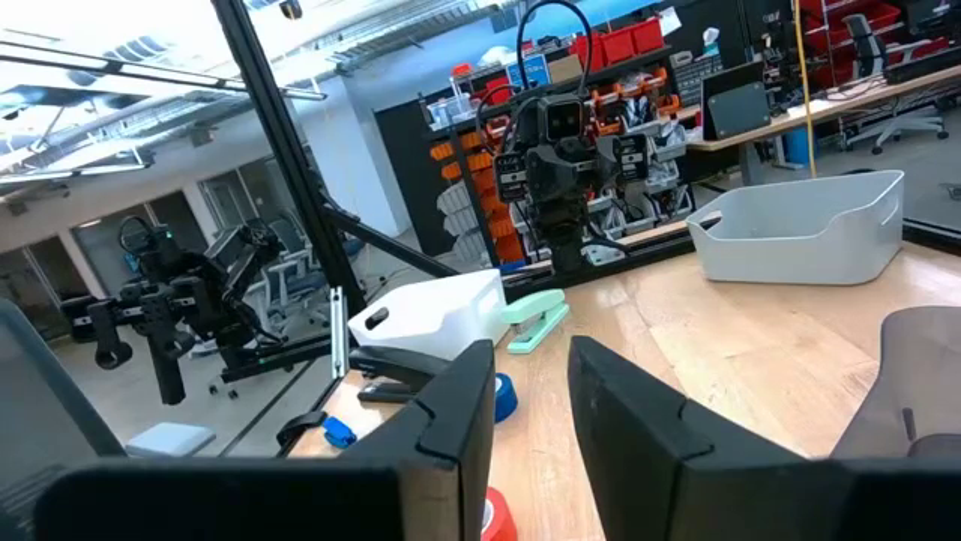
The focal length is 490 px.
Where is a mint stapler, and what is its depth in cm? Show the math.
Pixel: (535, 313)
Edge pixels: (526, 296), (542, 338)
Apparent span = √((542 − 526)² + (338 − 296)²) = 45 px
Actual span ≈ 5.7 cm
Depth = focal length × actual span ÷ apparent span = 490 × 5.7 ÷ 45 = 62.1 cm
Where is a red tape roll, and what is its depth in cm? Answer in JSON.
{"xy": [496, 513], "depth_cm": 32.0}
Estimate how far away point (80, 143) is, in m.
4.49
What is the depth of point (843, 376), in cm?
36.8
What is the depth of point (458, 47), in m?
4.88
